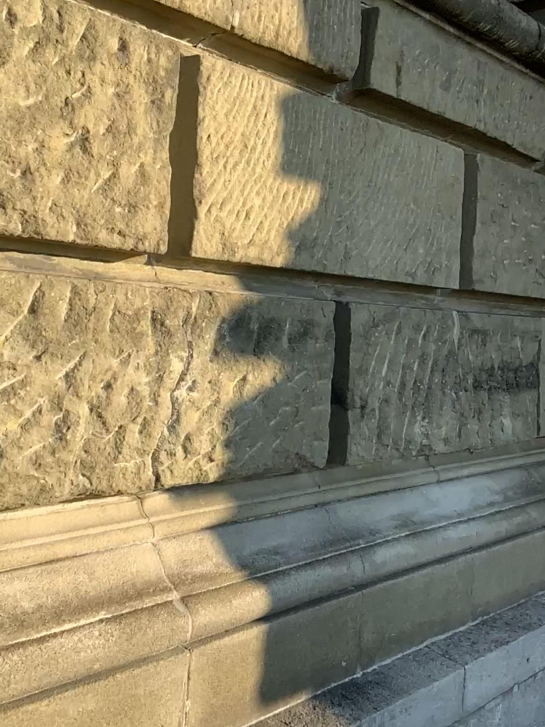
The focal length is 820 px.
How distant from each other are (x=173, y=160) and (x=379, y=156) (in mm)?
682

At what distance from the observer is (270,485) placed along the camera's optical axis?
2120mm

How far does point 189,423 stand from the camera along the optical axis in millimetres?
1804

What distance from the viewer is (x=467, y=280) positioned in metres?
2.65

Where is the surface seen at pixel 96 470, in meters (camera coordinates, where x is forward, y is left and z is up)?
(1.65, 0.35, -0.21)

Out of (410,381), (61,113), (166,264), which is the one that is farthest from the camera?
(410,381)

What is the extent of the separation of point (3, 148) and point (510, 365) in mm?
1950

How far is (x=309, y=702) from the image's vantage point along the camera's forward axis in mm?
1952

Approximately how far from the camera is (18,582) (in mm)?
1557

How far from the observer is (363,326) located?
7.40 ft

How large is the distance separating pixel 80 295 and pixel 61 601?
58 cm

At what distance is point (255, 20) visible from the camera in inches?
72.4

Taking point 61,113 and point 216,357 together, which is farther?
point 216,357

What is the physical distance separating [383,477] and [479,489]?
0.49 metres

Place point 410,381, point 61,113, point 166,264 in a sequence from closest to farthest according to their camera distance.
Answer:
point 61,113
point 166,264
point 410,381

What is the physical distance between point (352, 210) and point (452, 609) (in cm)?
125

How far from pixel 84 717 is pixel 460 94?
1.95 m

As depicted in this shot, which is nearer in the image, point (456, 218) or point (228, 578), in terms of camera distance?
point (228, 578)

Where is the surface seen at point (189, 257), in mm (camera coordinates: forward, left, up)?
(1840, 187, 239)

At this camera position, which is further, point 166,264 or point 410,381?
point 410,381

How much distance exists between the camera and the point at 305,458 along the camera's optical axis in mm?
2119

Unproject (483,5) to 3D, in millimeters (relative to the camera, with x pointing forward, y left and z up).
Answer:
(2501, -658, 1115)

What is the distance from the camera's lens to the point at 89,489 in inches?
65.2
